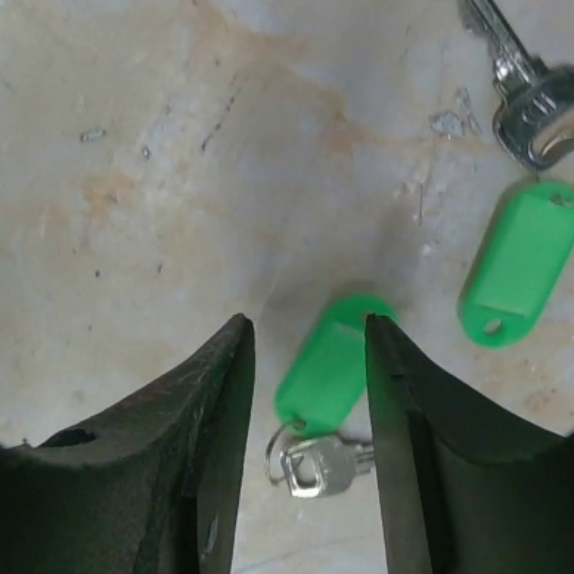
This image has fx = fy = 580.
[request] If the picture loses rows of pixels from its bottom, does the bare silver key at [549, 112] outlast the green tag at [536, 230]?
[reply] yes
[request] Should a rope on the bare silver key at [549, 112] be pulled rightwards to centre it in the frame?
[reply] no
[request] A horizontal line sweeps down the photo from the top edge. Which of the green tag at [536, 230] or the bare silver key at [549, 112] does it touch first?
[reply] the bare silver key
